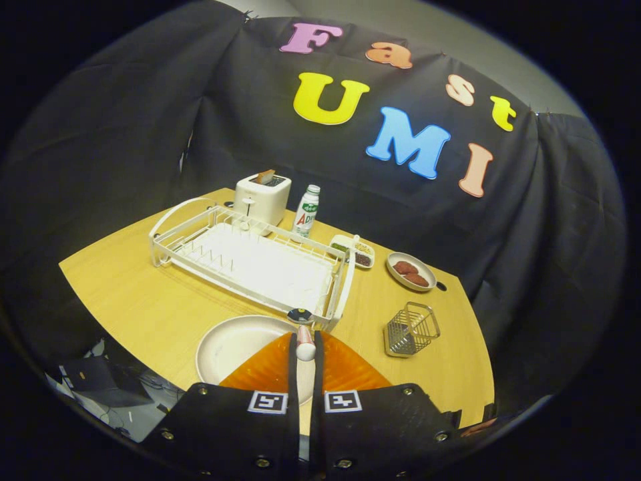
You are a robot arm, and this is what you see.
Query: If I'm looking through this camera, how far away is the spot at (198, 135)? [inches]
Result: 32.0 in
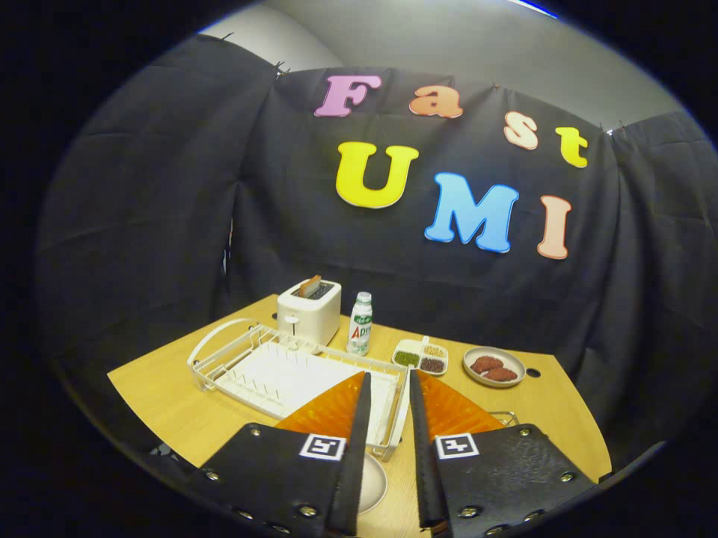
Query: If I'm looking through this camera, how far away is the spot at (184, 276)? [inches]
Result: 31.2 in
